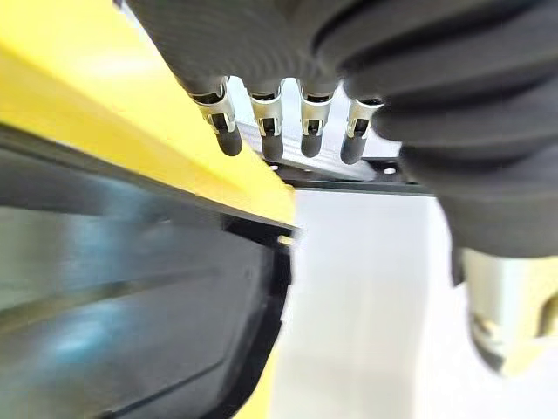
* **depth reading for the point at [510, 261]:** 10.4 centimeters
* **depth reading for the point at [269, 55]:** 6.9 centimeters
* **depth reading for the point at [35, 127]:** 10.8 centimeters
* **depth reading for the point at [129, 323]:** 17.3 centimeters
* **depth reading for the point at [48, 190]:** 11.6 centimeters
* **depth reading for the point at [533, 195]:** 7.5 centimeters
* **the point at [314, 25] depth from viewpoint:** 5.8 centimeters
